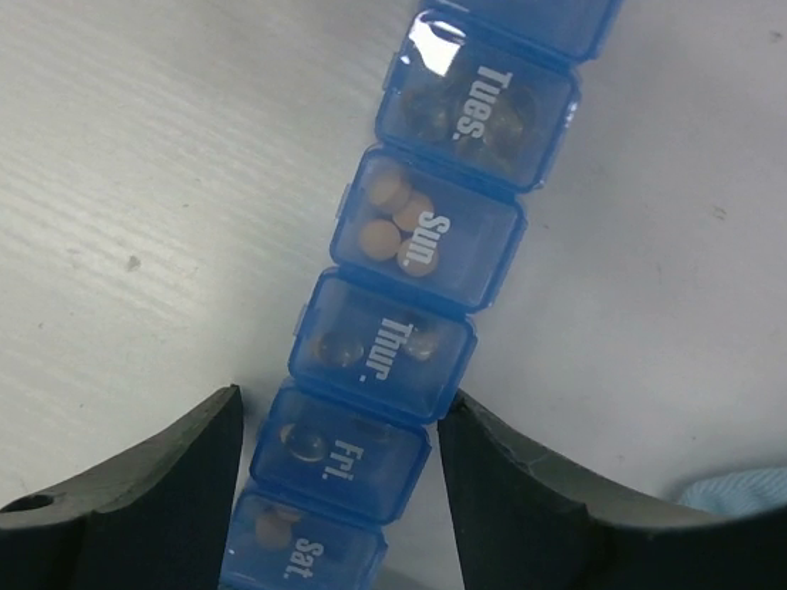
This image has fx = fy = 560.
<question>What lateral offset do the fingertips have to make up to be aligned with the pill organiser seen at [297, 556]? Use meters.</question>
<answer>left: 0.010</answer>
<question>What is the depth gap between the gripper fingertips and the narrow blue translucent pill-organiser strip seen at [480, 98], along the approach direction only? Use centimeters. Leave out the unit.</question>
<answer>3.0</answer>
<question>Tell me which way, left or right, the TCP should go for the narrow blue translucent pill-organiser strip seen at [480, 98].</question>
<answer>right</answer>
